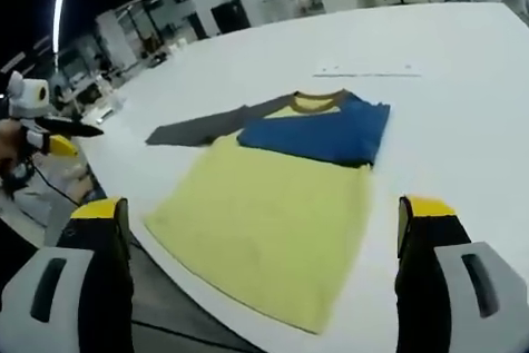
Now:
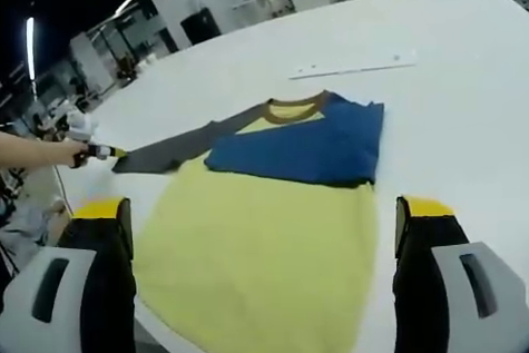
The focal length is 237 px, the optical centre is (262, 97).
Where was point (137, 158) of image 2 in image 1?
[171, 132]
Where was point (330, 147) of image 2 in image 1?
[342, 135]
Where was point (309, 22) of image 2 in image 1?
[334, 25]
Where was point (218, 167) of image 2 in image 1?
[249, 143]
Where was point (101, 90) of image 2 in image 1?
[124, 68]
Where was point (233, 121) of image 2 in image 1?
[263, 107]
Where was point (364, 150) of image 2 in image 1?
[369, 140]
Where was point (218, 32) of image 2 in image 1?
[248, 24]
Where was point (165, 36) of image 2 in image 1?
[194, 21]
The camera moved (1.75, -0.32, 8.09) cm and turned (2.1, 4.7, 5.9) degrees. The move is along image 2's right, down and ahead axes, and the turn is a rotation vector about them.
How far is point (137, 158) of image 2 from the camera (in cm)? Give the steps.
Match in image 1: (171, 132)
Lens distortion: too large to triangulate
Depth ≈ 55.6 cm
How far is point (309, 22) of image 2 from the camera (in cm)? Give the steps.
Match in image 1: (334, 25)
Lens distortion: too large to triangulate
Depth ≈ 87.4 cm
